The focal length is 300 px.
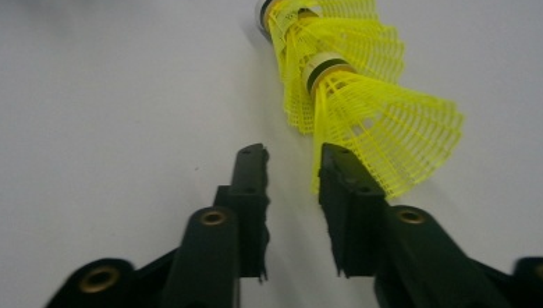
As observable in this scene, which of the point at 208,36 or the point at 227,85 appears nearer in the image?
the point at 227,85

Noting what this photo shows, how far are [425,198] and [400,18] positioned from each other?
0.164m

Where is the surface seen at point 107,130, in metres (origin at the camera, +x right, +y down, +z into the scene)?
(-0.085, -0.012, 0.155)

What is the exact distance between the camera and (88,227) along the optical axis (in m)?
0.128

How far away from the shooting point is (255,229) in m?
0.076

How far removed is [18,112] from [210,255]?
6.29 inches

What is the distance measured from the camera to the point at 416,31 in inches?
9.45

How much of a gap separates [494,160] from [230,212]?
0.572 ft

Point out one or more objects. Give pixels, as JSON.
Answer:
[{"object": "shuttlecocks", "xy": [361, 108]}]

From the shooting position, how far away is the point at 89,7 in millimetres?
208

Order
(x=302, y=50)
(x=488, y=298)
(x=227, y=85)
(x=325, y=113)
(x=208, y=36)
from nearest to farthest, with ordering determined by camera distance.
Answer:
(x=488, y=298) < (x=325, y=113) < (x=302, y=50) < (x=227, y=85) < (x=208, y=36)

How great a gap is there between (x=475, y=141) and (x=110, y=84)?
21.9 cm

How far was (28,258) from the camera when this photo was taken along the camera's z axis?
0.389 ft

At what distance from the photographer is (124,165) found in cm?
14.6

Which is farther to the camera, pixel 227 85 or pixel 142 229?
pixel 227 85

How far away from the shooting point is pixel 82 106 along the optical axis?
0.162 meters

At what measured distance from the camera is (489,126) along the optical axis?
19.1cm

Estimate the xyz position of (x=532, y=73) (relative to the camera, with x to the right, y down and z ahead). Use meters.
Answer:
(0.196, -0.061, 0.228)
